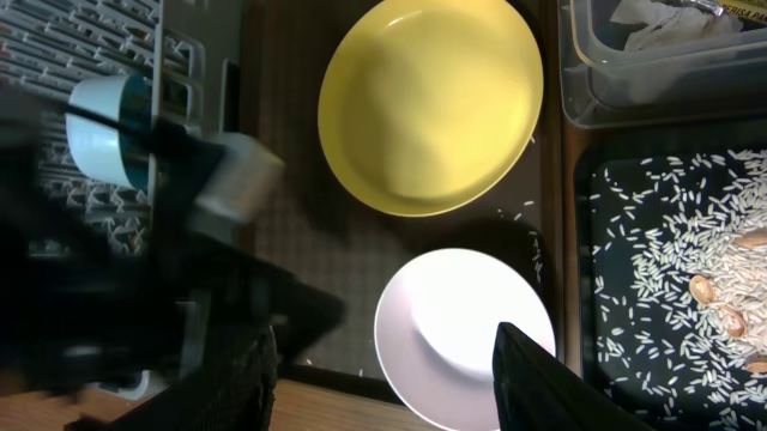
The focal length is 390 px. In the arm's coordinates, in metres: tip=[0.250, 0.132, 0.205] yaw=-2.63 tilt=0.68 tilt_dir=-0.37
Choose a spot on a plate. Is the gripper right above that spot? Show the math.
Plate: at (433, 91)
Where the gripper would land: (508, 284)
Error right in the picture ~ -0.060 m
Error up in the picture ~ 0.153 m
Picture right, in the arm's axes = (cos(yaw), sin(yaw)) = (cos(-2.63), sin(-2.63)) = (-0.872, -0.490)
Picture up, in the arm's axes = (-sin(yaw), cos(yaw)) = (0.490, -0.872)
Move = error right * picture right + error up * picture up = -0.060 * (-0.872, -0.490) + 0.153 * (0.490, -0.872) = (0.127, -0.104) m
Goal = tip + move = (0.250, 0.132) + (0.127, -0.104) = (0.377, 0.028) m
Distance to move = sqrt(0.127**2 + (-0.104)**2) = 0.164 m
Lined up (within 0.02 m)? 0.164 >= 0.02, so no
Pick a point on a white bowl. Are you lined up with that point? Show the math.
White bowl: at (453, 292)
Where the gripper would land: (508, 284)
Error right in the picture ~ -0.044 m
Error up in the picture ~ -0.010 m
Picture right, in the arm's axes = (cos(yaw), sin(yaw)) = (cos(-2.63), sin(-2.63)) = (-0.872, -0.490)
Picture up, in the arm's axes = (-sin(yaw), cos(yaw)) = (0.490, -0.872)
Move = error right * picture right + error up * picture up = -0.044 * (-0.872, -0.490) + (-0.010) * (0.490, -0.872) = (0.033, 0.030) m
Goal = tip + move = (0.250, 0.132) + (0.033, 0.030) = (0.283, 0.162) m
Distance to move = sqrt(0.033**2 + 0.030**2) = 0.045 m
Lined up (within 0.02 m)? 0.045 >= 0.02, so no
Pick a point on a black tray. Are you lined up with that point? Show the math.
Black tray: at (627, 147)
Where the gripper would land: (508, 284)
Error right in the picture ~ 0.075 m
Error up in the picture ~ 0.092 m
Picture right, in the arm's axes = (cos(yaw), sin(yaw)) = (cos(-2.63), sin(-2.63)) = (-0.872, -0.490)
Picture up, in the arm's axes = (-sin(yaw), cos(yaw)) = (0.490, -0.872)
Move = error right * picture right + error up * picture up = 0.075 * (-0.872, -0.490) + 0.092 * (0.490, -0.872) = (-0.020, -0.117) m
Goal = tip + move = (0.250, 0.132) + (-0.020, -0.117) = (0.230, 0.015) m
Distance to move = sqrt((-0.020)**2 + (-0.117)**2) = 0.119 m
Lined up (within 0.02 m)? 0.119 >= 0.02, so no
